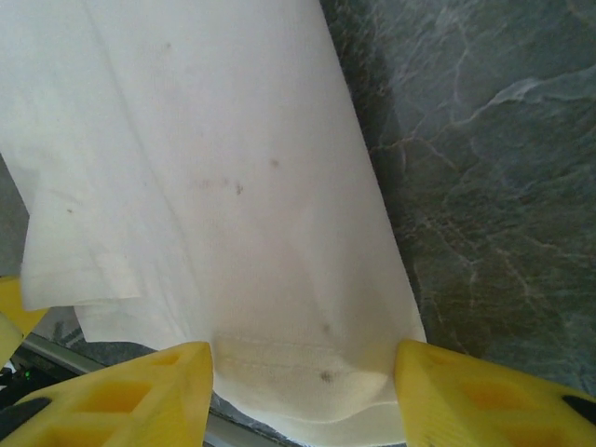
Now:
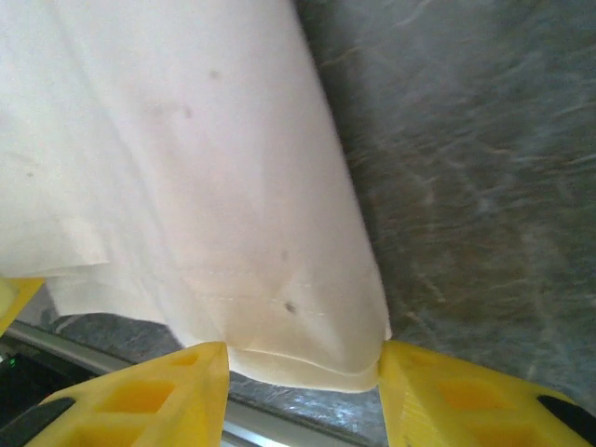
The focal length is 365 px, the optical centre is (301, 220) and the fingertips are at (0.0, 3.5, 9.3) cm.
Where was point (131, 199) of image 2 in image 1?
[174, 246]
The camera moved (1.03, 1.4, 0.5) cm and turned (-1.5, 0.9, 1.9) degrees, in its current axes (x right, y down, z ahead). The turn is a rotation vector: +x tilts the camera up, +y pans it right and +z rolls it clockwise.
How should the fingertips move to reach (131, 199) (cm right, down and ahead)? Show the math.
Match in image 1: (174, 246)
Lens distortion: small
With the camera's turn undone = (174, 246) rotated by (1.5, -0.9, -1.9) degrees = (169, 241)
Parallax in y = 241 − 199 = 42 px
Pixels from centre = 241 − 220 = 21 px
Depth = (focal length × move down − pixels from centre × move ahead) ÷ parallax = (365 × 1.4 − 21 × 0.5) ÷ 42 = (511 − 10.5) ÷ 42 = 500.5 ÷ 42 = 11.9 cm
Right of the camera = (x − centre x) × depth ÷ focal length = (131 − 301) × 11.9 ÷ 365 = -5.5 cm
Down from the camera = (y − centre y) × depth ÷ focal length = (199 − 220) × 11.9 ÷ 365 = -0.7 cm
From the fingertips = (right, down, depth) − fingertips = (-5.5, -0.7, 11.9) − (0.0, 3.5, 9.3) = (-5.5, -4.2, 2.6) cm
Between the fingers? no
